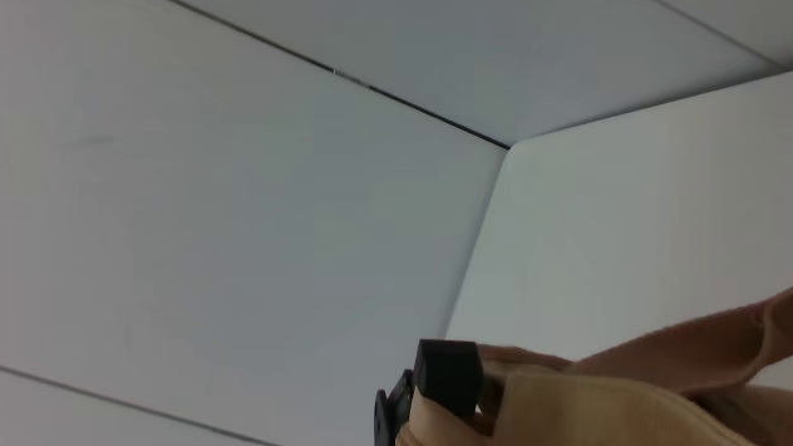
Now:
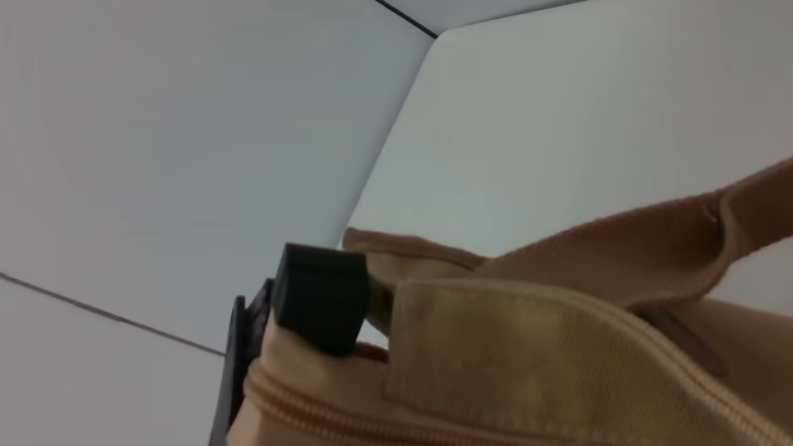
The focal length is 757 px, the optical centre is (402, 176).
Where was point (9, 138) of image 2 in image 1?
[148, 287]
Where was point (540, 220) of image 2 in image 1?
[626, 318]
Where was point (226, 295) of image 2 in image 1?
[343, 410]
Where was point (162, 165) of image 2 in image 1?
[277, 294]
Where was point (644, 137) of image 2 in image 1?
[710, 234]
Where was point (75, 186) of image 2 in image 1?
[205, 322]
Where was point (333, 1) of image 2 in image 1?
[412, 130]
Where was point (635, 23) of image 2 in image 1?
[688, 128]
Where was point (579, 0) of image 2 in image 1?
[635, 109]
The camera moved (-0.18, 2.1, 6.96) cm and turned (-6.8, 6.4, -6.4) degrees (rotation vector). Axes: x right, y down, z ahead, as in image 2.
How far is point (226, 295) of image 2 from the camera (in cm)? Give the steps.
In image 1: (343, 410)
Lens distortion: small
With the camera's turn undone = (343, 410) rotated by (6.8, -6.4, 6.4) degrees = (239, 305)
Shift in x = 239 − 226 = 13 px
Pixels from centre = 239 − 402 = -163 px
Depth = (focal length × move right − pixels from centre × move ahead) / shift = (757 × (-0.18) − (-163) × 6.96) / 13 = (-136.26 − (-1134.48)) / 13 = 998.22 / 13 = 76.8 cm
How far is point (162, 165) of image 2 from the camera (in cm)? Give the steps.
In image 1: (277, 294)
Lens distortion: small
With the camera's turn undone = (277, 294) rotated by (6.8, -6.4, 6.4) degrees = (182, 186)
Shift in y = 186 − 165 = 21 px
Pixels from centre = 186 − 176 = 10 px
Depth = (focal length × move down − pixels from centre × move ahead) / shift = (757 × 2.1 − 10 × 6.96) / 21 = (1589.7 − 69.6) / 21 = 1520.1 / 21 = 72.4 cm
